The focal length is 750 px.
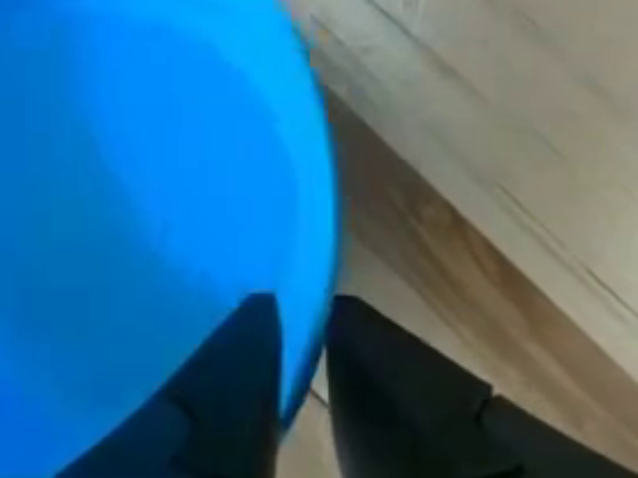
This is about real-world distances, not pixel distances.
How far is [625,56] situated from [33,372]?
0.419 feet

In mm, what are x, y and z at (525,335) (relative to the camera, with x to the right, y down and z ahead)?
(37, 17, 139)

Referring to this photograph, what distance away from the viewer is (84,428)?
5.70 inches

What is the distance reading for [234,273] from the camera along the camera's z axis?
14.3 cm

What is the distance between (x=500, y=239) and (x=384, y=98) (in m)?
0.034

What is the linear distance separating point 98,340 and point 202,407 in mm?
86

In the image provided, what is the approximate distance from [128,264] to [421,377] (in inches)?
3.36

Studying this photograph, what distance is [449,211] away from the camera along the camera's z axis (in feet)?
0.464

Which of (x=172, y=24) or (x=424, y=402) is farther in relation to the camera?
(x=172, y=24)

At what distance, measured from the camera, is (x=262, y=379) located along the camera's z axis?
0.256ft

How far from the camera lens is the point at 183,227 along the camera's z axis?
146 mm

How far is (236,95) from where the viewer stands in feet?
0.461

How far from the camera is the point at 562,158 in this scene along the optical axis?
0.136m

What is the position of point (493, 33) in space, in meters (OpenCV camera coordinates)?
(0.031, -0.037, 0.138)

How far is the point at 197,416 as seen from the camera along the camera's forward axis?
0.069 meters

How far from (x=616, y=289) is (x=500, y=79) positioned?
4.2 cm

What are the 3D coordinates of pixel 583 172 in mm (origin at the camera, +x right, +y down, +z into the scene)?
(46, -12, 136)

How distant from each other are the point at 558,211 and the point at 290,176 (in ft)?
0.157

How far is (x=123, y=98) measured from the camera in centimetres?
14.7

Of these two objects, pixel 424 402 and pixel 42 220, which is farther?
pixel 42 220

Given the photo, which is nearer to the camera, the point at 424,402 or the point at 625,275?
the point at 424,402
